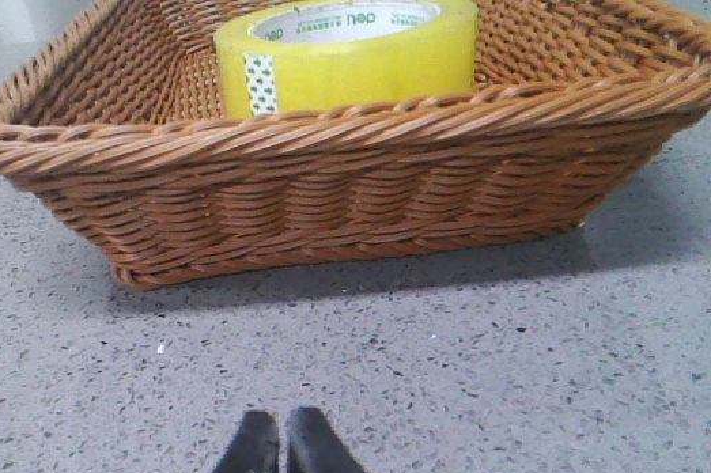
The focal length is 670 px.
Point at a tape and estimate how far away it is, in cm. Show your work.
Pixel: (347, 52)
Edge pixels: (219, 65), (474, 38)
Apparent size = √((474 - 219)² + (65 - 38)²) = 256 px
Real size ≈ 10.2 cm
Distance from the camera = focal length × real size / apparent size = 670 × 10.2 / 256 = 26.7 cm
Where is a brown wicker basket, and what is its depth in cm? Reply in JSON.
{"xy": [317, 151], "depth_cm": 18.6}
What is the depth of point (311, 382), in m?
0.198
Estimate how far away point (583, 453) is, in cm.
16.6
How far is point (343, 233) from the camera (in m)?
0.227
